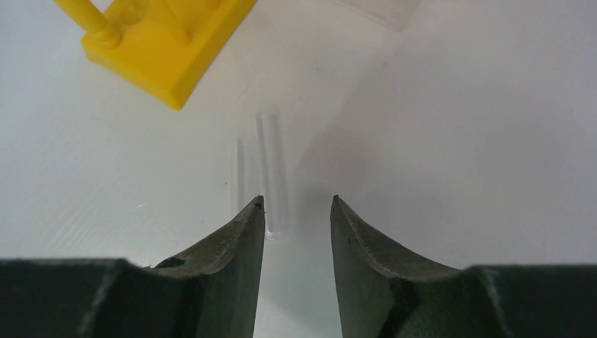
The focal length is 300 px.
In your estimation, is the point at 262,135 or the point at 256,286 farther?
the point at 262,135

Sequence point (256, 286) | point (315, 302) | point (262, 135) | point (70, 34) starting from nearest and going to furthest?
point (256, 286) → point (315, 302) → point (262, 135) → point (70, 34)

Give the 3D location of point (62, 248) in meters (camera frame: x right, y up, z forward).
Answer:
(-0.142, -0.047, 0.178)

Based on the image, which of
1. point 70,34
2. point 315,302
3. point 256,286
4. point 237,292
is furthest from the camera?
point 70,34

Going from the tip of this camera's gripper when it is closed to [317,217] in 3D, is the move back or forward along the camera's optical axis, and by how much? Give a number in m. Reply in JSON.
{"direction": "forward", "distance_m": 0.029}

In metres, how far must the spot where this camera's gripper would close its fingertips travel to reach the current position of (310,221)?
0.032

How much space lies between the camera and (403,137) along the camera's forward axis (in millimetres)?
187

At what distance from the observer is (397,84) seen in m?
0.195

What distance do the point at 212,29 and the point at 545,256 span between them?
0.240 metres

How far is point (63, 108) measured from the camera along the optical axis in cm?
19.8

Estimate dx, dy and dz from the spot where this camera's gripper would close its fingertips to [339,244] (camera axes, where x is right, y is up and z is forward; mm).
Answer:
(16, -11, -38)

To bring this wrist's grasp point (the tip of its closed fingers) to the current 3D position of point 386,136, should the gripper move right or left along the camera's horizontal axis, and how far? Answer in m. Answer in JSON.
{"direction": "right", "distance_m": 0.055}

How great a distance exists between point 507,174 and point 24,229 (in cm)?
29.3

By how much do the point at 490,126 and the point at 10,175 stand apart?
0.302 m

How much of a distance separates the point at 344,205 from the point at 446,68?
0.130m

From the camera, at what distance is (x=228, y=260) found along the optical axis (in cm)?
7.5

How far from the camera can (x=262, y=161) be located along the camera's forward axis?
0.611ft

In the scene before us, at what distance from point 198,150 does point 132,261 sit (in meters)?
0.075

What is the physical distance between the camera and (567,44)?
7.79 inches

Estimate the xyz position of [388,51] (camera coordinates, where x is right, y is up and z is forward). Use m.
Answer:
(0.058, 0.078, 0.201)

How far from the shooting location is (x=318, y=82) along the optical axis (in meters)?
0.197

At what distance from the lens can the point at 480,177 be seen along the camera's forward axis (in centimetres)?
18.1

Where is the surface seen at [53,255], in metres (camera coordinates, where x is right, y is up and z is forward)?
(-0.147, -0.051, 0.177)

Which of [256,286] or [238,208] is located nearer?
[256,286]

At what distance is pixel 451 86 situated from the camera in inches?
7.63

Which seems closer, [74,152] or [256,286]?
[256,286]

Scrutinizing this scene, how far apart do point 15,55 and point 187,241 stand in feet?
0.594
